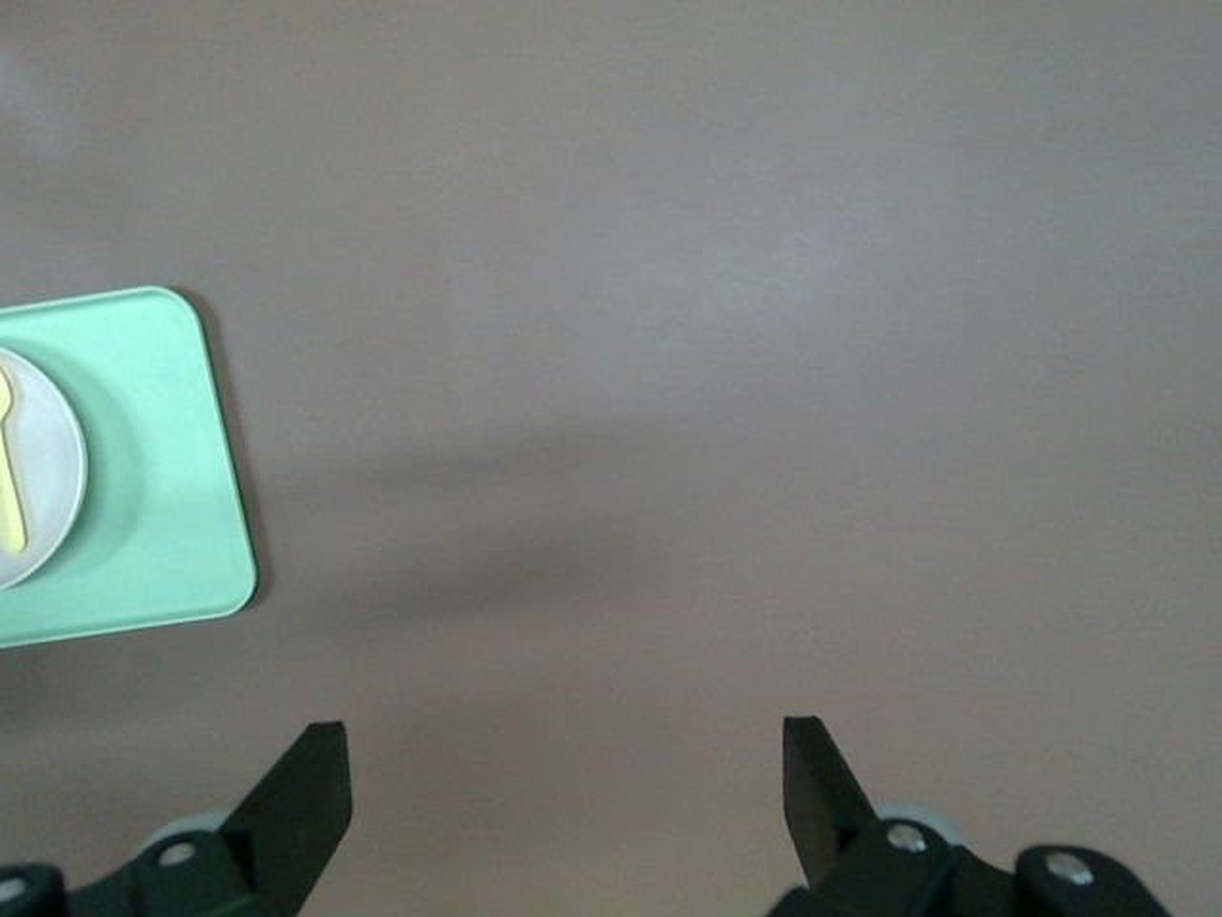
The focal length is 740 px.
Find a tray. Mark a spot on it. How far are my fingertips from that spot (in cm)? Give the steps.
Where the fingertips would meet: pixel (567, 730), depth ≈ 16.4 cm
Tray: pixel (155, 553), depth ≈ 59.5 cm
Ahead = object depth - fingertip depth = 59.5 - 16.4 = 43.1 cm
Right of the fingertips ≈ -36.3 cm
Down from the fingertips ≈ 1.5 cm
Total distance = sqrt(ahead^2 + right^2 + down^2) = sqrt(43.1^2 + (-36.3)^2 + 1.5^2) = 56.4 cm
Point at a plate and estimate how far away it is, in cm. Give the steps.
Location: (44, 438)
Edges: (12, 469), (84, 469)
Span in the image = 84 - 12 = 72 px
Real span ≈ 5.8 cm
Distance from the camera = focal length * real span / span in the image = 740 * 5.8 / 72 = 59.6 cm
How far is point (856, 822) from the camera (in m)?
0.112
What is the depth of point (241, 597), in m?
0.600
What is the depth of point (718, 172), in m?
0.550
